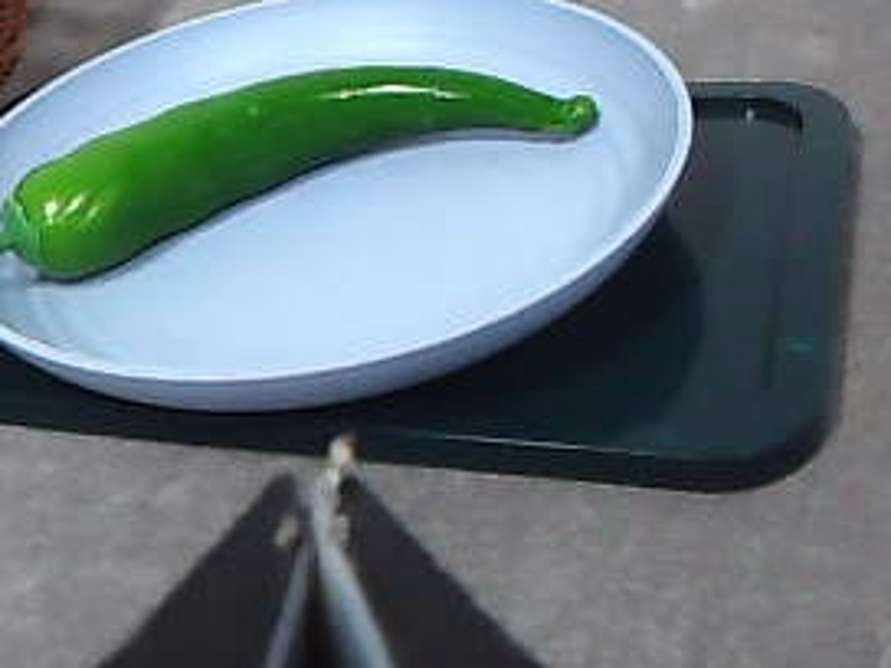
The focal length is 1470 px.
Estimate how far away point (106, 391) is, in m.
0.332
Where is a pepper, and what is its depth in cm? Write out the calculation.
Pixel: (162, 175)
Opposite edges: (2, 228), (509, 82)
Span in the image = √((509 − 2)² + (228 − 82)²) = 528 px
True span ≈ 14.4 cm
Distance from the camera = focal length × true span ÷ span in the image = 1470 × 14.4 ÷ 528 = 40.1 cm
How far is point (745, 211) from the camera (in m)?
0.375
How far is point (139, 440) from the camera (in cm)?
34.8
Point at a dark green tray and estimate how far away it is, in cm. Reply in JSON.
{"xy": [692, 378], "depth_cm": 31.8}
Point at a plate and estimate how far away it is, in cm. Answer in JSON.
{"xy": [388, 266], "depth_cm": 37.5}
